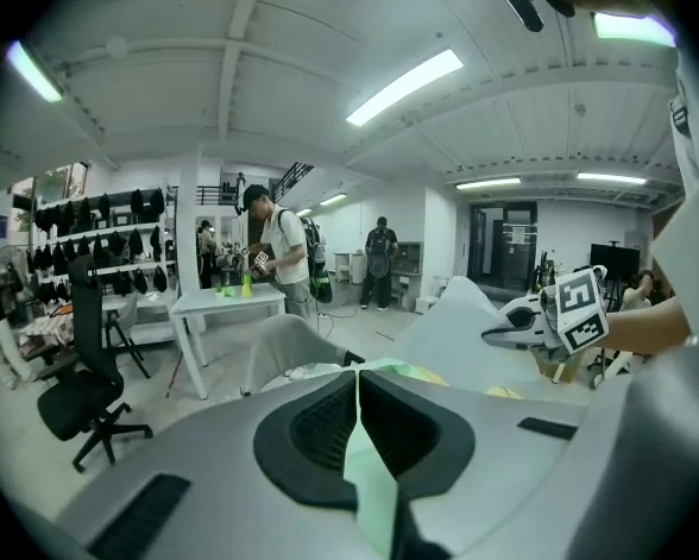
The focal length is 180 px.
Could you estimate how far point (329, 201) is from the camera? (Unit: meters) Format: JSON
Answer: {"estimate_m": 4.71}
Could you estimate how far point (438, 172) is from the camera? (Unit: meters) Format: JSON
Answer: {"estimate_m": 3.25}
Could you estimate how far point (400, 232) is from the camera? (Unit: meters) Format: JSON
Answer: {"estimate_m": 3.60}
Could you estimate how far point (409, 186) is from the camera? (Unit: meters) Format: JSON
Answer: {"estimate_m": 3.29}
